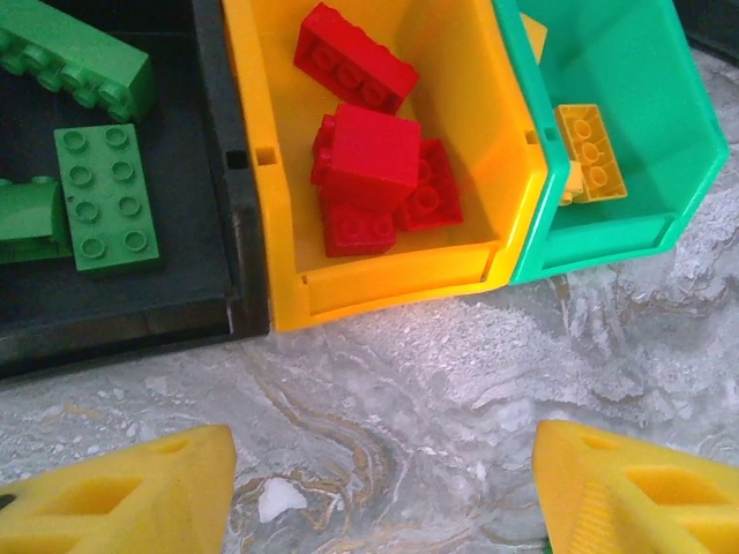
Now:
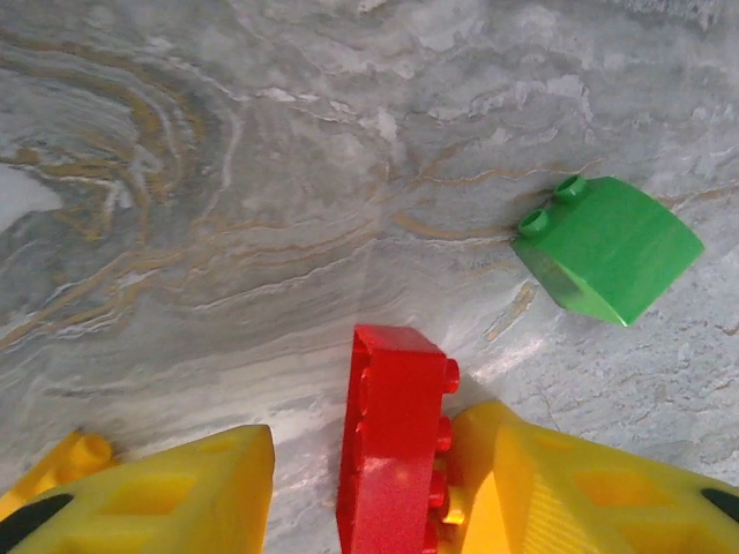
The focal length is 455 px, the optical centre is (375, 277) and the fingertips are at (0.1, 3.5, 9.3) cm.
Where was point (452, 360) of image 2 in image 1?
out of view
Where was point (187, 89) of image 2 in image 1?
[383, 443]
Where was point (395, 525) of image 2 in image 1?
out of view
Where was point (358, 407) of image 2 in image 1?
out of view
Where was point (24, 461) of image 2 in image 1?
out of view
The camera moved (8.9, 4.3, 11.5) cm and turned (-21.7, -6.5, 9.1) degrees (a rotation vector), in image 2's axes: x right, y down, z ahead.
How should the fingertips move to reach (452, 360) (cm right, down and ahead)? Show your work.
Match in image 1: out of view, so can't triangulate
Depth by eye ~ 11.9 cm
Right of the camera = (x - centre x) * depth / focal length = (452 - 375) * 11.9 / 455 = 2.0 cm
Down from the camera = (y - centre y) * depth / focal length = (360 - 277) * 11.9 / 455 = 2.2 cm
From the fingertips = (right, down, depth) - fingertips = (2.0, 2.2, 11.9) - (0.1, 3.5, 9.3) = (1.9, -1.3, 2.6) cm
Between the fingers? no
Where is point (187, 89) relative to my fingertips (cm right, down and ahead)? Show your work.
Match in image 1: (383, 443)
Lens distortion: small
Corrected for the turn = (383, 443) rotated by (21.7, 6.5, -9.1) degrees = (445, 258)
Shift in x = 445 - 187 = 258 px
Pixels from centre = 445 - 375 = 70 px
Depth = (focal length * move right - pixels from centre * move ahead) / shift = (455 * 8.9 - 70 * 11.5) / 258 = (4049.5 - 805) / 258 = 3244.5 / 258 = 12.6 cm
Right of the camera = (x - centre x) * depth / focal length = (187 - 375) * 12.6 / 455 = -5.2 cm
Down from the camera = (y - centre y) * depth / focal length = (89 - 277) * 12.6 / 455 = -5.2 cm
From the fingertips = (right, down, depth) - fingertips = (-5.2, -5.2, 12.6) - (0.1, 3.5, 9.3) = (-5.3, -8.7, 3.3) cm
Between the fingers? no
